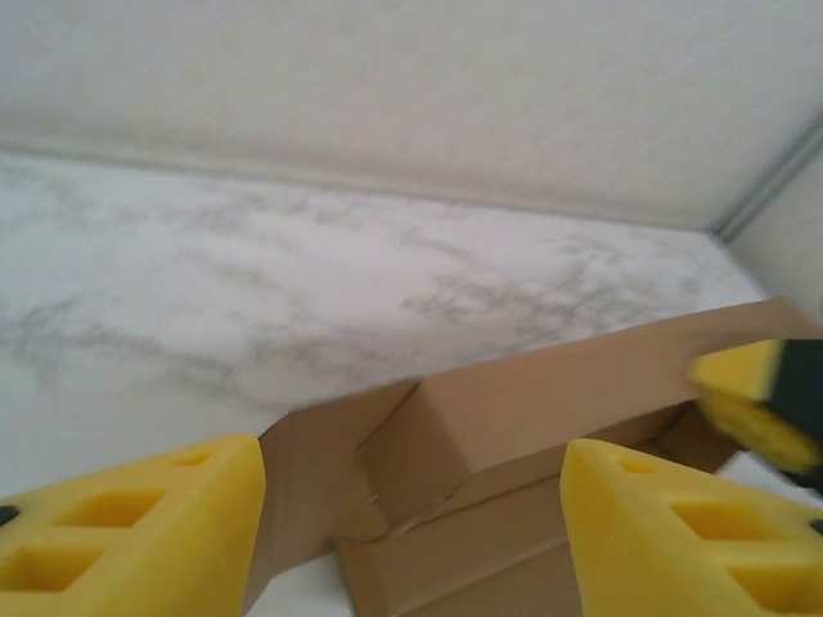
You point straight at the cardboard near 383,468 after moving 14 mm left and 102 mm down.
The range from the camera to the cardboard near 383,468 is 227 mm.
